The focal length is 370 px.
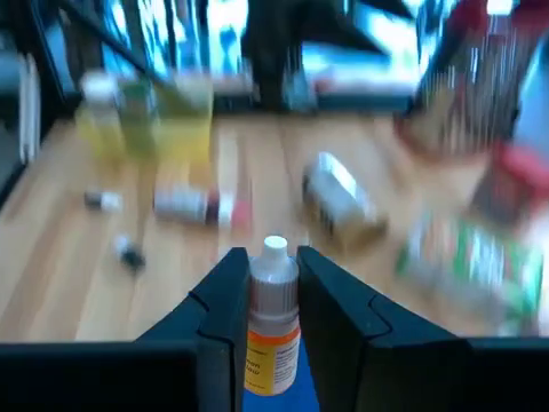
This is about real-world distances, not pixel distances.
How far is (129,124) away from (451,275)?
0.419m

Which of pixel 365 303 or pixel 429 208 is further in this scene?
pixel 429 208

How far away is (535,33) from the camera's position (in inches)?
19.04

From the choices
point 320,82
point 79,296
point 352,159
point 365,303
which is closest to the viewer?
point 365,303

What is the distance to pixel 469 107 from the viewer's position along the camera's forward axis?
1.788 feet

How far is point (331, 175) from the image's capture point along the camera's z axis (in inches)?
17.28

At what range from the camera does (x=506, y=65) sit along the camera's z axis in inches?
20.07

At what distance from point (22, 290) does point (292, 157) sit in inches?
15.16

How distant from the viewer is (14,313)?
34.0 cm

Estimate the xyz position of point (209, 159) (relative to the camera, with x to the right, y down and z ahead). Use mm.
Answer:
(-96, -69, 546)

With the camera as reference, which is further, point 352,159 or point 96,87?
point 352,159

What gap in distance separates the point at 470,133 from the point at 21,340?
62.3 cm

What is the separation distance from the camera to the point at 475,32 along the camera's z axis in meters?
0.476

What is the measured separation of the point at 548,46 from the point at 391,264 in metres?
3.709

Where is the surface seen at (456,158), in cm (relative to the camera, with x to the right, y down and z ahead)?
(27.6, -7.2, 58.7)

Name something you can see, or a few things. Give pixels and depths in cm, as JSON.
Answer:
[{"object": "small white-capped bottle", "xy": [271, 317], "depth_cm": 9.9}]

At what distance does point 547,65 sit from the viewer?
324.6 cm

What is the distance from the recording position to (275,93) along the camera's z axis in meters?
0.625
